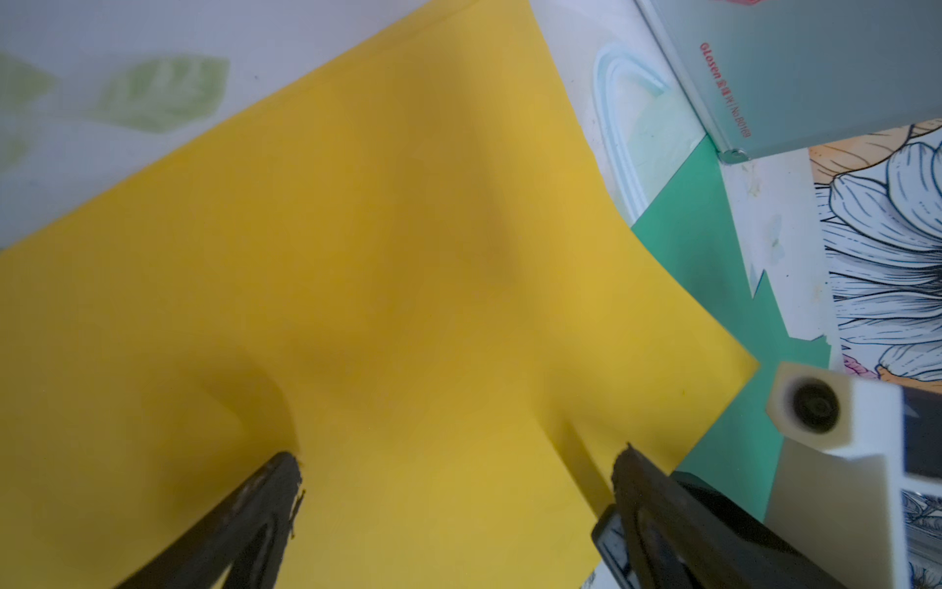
Lateral offset, tool tip to the yellow sheet at (371, 281)? Answer in centimetres.
3.0 cm left
The green sheet at (685, 229) on the left side of the tool? (yes/no)
no
Which one, up or down in the camera frame, makes the tool point straight at the green sheet at (685, 229)?
up
How should the TCP move vertically in its camera image, up or down, to point straight at the yellow sheet at (371, 281)?
up
Along the direction of approach, how far does the green sheet at (685, 229) lie ahead of the tips? Answer in centimetres.
around 14.9 cm
